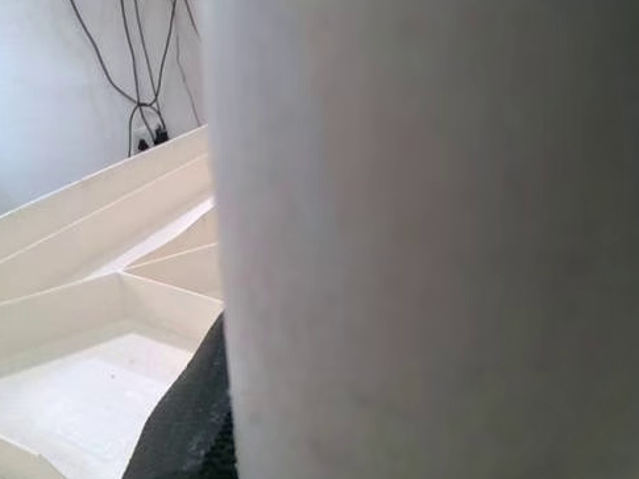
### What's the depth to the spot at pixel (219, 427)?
0.065 m

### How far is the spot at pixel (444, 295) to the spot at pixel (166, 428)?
0.037 m

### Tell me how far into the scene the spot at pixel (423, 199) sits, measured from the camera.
0.047 m

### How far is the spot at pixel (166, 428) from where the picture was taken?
0.064 m

